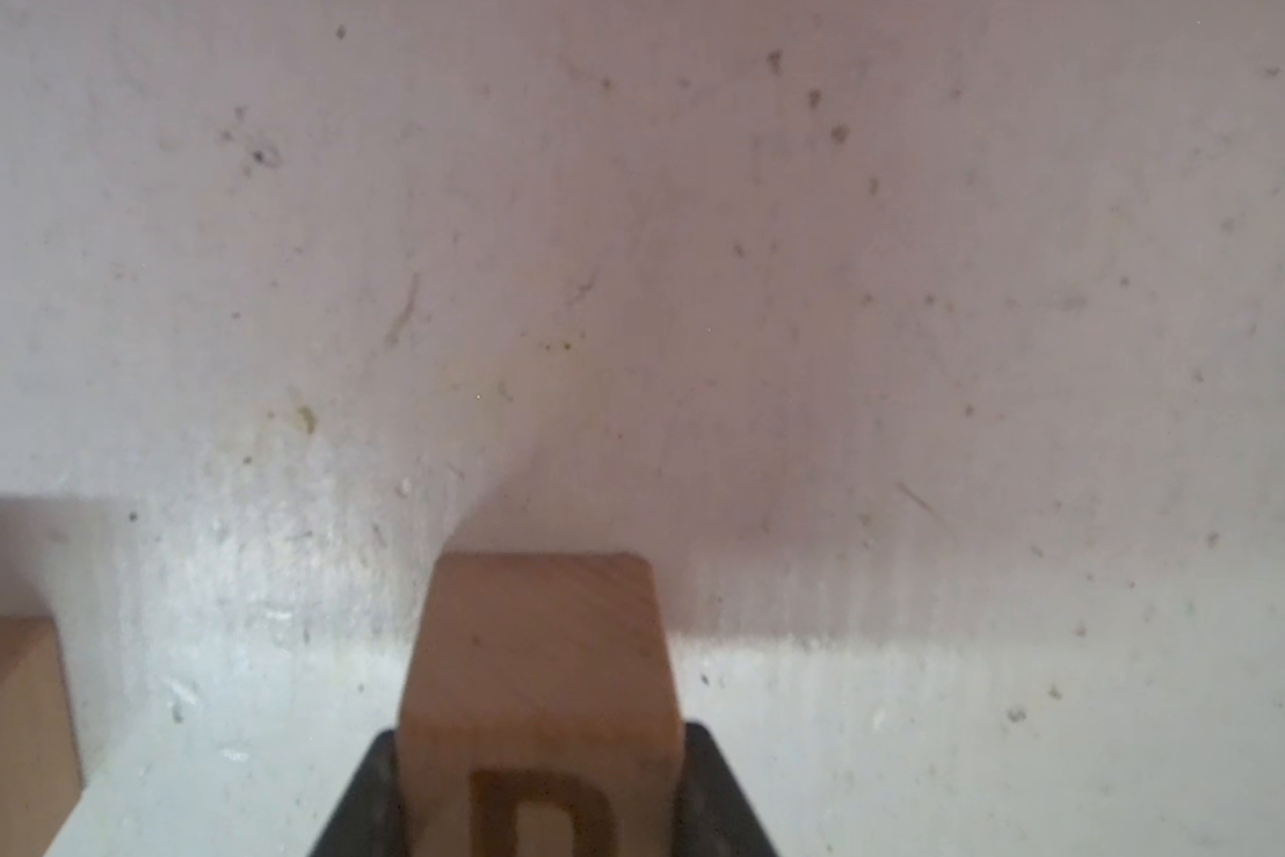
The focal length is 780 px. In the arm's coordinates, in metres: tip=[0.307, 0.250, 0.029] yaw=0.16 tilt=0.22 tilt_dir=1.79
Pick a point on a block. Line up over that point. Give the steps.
Block: pixel (536, 740)
Spot straight below the gripper: (559, 771)
Error right in the picture: about -0.003 m
Error up in the picture: about 0.014 m
Picture right, in the arm's axes = (cos(yaw), sin(yaw)) = (cos(0.16), sin(0.16)) = (0.987, 0.159)
Picture up, in the arm's axes = (-sin(yaw), cos(yaw)) = (-0.159, 0.987)
Move = error right * picture right + error up * picture up = -0.003 * (0.987, 0.159) + 0.014 * (-0.159, 0.987) = (-0.005, 0.013) m
New position = tip + move = (0.307, 0.250) + (-0.005, 0.013) = (0.302, 0.263) m
Length of the move = sqrt((-0.005)^2 + 0.013^2) = 0.014 m
Already lined up (within 0.02 m)? 0.014 < 0.02, so yes
